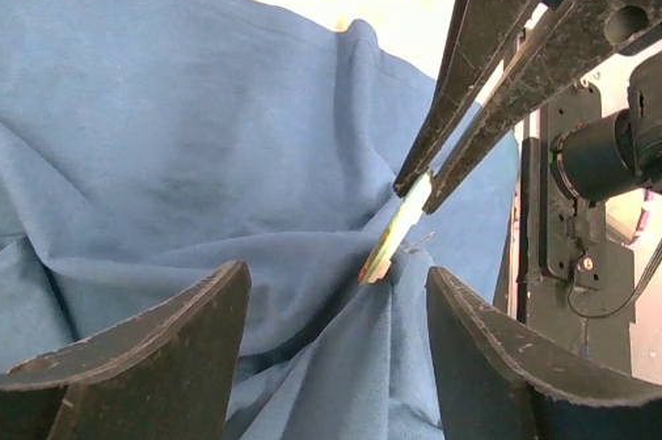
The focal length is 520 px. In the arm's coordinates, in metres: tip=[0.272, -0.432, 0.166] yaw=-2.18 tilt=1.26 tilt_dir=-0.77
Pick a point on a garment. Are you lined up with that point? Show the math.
Garment: at (150, 127)
Where the gripper would land if lowered vertically: (266, 308)
Error right in the image ≈ -0.051 m
Error up in the image ≈ 0.106 m
Image right, in the arm's axes = (cos(yaw), sin(yaw)) = (cos(-2.18), sin(-2.18)) = (-0.572, -0.820)
Image up, in the arm's axes = (-sin(yaw), cos(yaw)) = (0.820, -0.572)
Move = error right × image right + error up × image up = -0.051 × (-0.572, -0.820) + 0.106 × (0.820, -0.572) = (0.116, -0.019) m
Goal = tip + move = (0.272, -0.432) + (0.116, -0.019) = (0.388, -0.451) m
Distance to move = √(0.116² + (-0.019)²) = 0.118 m
Lined up (within 0.02 m)? 0.118 ≥ 0.02, so no
